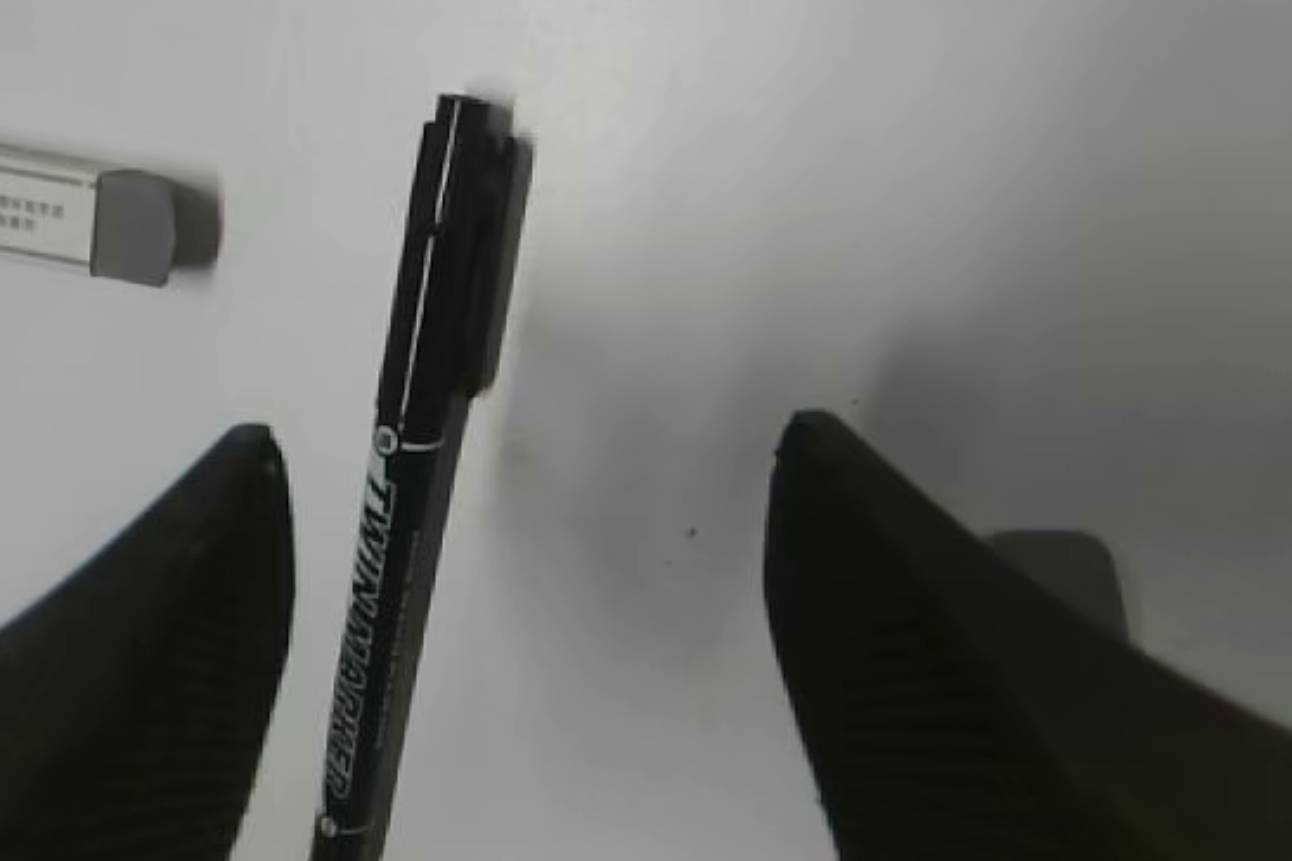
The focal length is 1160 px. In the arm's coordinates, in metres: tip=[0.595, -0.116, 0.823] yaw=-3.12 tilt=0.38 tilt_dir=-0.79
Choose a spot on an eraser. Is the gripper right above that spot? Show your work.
Eraser: at (8, 195)
Where the gripper would land: (608, 407)
Gap right in the picture ≈ -0.085 m
Gap up in the picture ≈ 0.029 m
Picture right, in the arm's axes = (cos(yaw), sin(yaw)) = (cos(-3.12), sin(-3.12)) = (-1.000, -0.022)
Picture up, in the arm's axes = (-sin(yaw), cos(yaw)) = (0.022, -1.000)
Move = gap right × picture right + gap up × picture up = -0.085 × (-1.000, -0.022) + 0.029 × (0.022, -1.000) = (0.086, -0.027) m
Goal = tip + move = (0.595, -0.116) + (0.086, -0.027) = (0.681, -0.143) m
Length of the move = √(0.086² + (-0.027)²) = 0.090 m
Lined up (within 0.02 m)? 0.090 ≥ 0.02, so no
